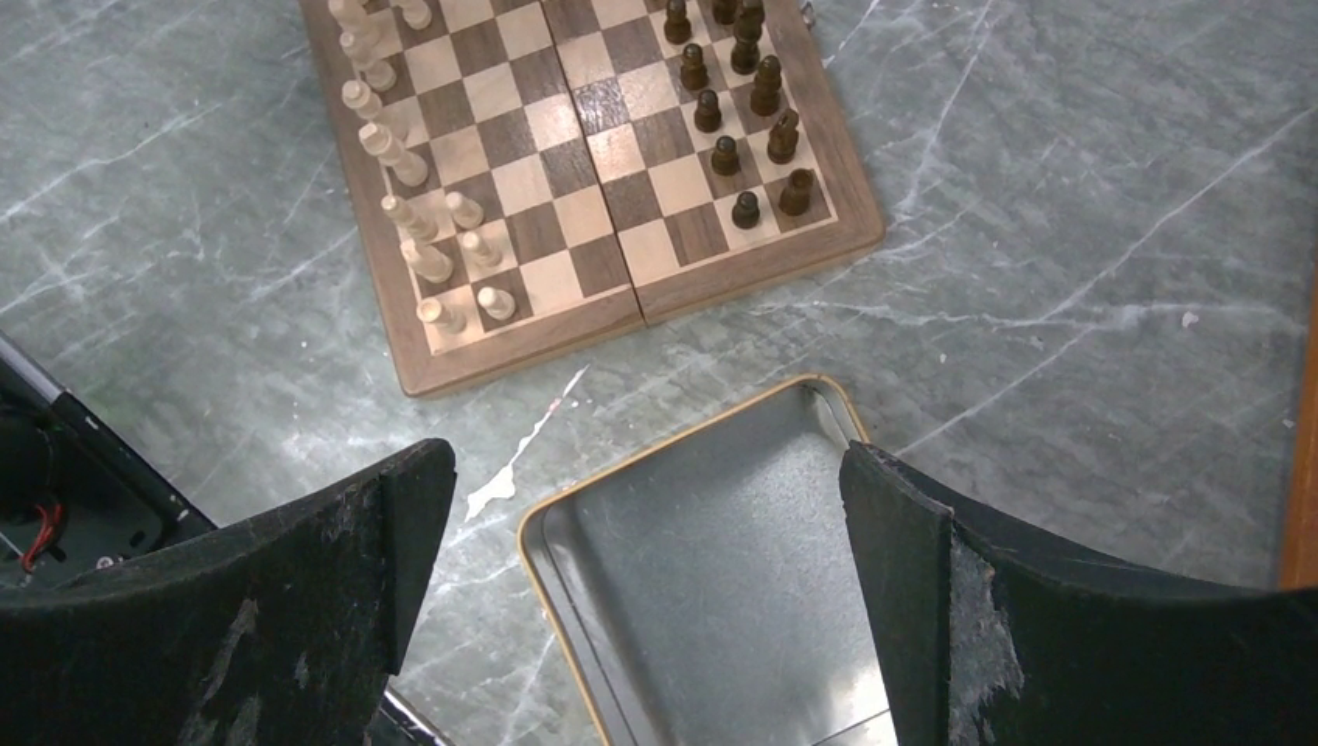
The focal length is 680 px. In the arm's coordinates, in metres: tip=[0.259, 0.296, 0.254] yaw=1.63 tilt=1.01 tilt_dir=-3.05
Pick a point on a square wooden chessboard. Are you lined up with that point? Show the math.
Square wooden chessboard: at (536, 101)
Spot straight below the gripper: (690, 460)
Gap right in the image ≈ -0.088 m
Gap up in the image ≈ 0.210 m
Image right, in the arm's axes = (cos(yaw), sin(yaw)) = (cos(1.63), sin(1.63)) = (-0.059, 0.998)
Image up, in the arm's axes = (-sin(yaw), cos(yaw)) = (-0.998, -0.059)
Move = gap right · image right + gap up · image up = -0.088 · (-0.059, 0.998) + 0.210 · (-0.998, -0.059) = (-0.204, -0.100) m
Goal = tip + move = (0.259, 0.296) + (-0.204, -0.100) = (0.055, 0.196) m
Distance to move = √((-0.204)² + (-0.100)²) = 0.227 m
Lined up (within 0.02 m)? 0.227 ≥ 0.02, so no
